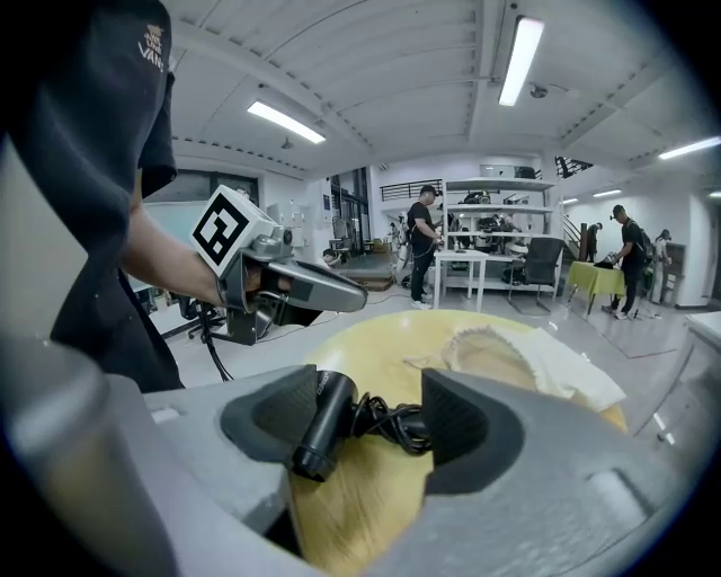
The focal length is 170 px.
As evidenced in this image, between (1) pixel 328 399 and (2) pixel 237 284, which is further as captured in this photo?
(1) pixel 328 399

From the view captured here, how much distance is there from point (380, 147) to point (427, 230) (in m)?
2.599

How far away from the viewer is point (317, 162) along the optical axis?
3498 mm

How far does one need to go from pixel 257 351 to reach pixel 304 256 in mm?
2450

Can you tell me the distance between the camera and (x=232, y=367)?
51.98 inches

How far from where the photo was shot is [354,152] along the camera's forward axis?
320.2 centimetres

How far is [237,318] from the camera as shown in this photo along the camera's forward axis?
16.1 cm

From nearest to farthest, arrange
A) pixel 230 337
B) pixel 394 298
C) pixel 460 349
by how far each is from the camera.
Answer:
pixel 230 337 → pixel 460 349 → pixel 394 298

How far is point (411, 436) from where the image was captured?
13.8cm

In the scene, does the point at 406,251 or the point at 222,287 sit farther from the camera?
the point at 406,251

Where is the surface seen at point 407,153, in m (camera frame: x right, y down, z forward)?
(0.878, -2.702, 2.978)

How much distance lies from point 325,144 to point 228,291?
3870mm

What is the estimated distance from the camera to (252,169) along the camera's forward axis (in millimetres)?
2653

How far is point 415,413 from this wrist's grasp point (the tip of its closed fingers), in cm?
11.8

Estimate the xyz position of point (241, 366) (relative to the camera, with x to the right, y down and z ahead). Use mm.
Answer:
(-1197, 804, 1352)

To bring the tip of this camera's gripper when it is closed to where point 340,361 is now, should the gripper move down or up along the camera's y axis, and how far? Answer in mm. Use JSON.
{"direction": "down", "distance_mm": 104}

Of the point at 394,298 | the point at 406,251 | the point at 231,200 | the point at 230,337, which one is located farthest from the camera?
the point at 394,298

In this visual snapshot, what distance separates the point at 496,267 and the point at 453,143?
8.414 ft

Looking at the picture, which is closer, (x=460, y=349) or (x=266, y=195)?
(x=460, y=349)

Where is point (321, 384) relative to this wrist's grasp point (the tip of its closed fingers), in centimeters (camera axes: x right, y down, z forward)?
(-4.5, 6.8, 7.9)

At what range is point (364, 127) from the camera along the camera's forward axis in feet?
7.721

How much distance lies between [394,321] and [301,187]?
4648 mm

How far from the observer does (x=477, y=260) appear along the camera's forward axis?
66.81 inches

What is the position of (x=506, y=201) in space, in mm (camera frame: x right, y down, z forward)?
(2232, -1311, 2075)

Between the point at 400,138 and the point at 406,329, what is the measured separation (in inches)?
150.90

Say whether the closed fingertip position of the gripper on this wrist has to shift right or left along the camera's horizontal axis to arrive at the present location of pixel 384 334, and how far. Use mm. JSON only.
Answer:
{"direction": "right", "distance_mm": 57}

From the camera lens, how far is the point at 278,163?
309.7 centimetres
